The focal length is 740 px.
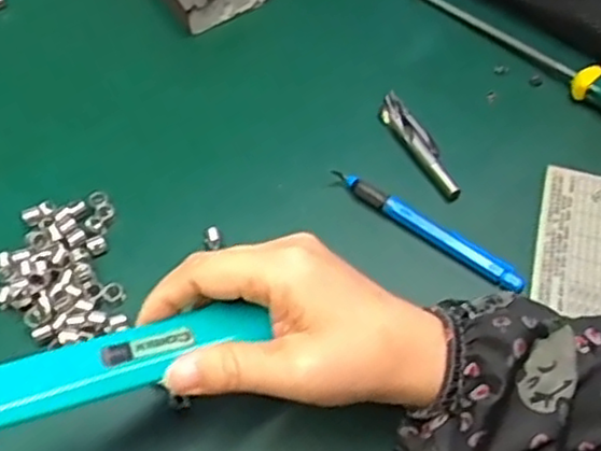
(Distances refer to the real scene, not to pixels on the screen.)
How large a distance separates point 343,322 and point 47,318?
176 mm

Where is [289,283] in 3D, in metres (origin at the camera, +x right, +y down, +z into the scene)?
(-0.004, 0.023, 0.292)

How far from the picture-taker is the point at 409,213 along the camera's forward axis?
1.382 ft

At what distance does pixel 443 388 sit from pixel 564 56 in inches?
11.68

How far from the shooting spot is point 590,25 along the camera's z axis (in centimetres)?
49.1

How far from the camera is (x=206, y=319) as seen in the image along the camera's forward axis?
12.26 inches

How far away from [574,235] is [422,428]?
169mm

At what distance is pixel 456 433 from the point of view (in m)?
0.306

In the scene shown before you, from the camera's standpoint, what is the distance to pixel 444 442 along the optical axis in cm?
30.8

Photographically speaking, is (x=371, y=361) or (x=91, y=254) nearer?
(x=371, y=361)

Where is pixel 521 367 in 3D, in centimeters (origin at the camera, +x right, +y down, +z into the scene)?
(9.2, 5.9, 30.6)

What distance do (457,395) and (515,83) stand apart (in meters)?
0.266

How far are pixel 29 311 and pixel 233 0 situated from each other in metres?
0.260

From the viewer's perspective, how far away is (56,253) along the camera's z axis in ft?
1.354

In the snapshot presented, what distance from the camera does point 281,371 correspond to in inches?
11.33

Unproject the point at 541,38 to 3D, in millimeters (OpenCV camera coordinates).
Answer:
(169, -132, 508)

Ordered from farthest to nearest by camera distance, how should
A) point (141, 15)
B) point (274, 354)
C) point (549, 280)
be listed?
point (141, 15)
point (549, 280)
point (274, 354)

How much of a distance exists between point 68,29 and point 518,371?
1.337 feet

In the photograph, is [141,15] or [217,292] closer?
[217,292]

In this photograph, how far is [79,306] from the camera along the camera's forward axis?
39.7 centimetres

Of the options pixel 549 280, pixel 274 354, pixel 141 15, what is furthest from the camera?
pixel 141 15

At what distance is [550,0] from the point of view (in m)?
0.501

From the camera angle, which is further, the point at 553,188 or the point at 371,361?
the point at 553,188
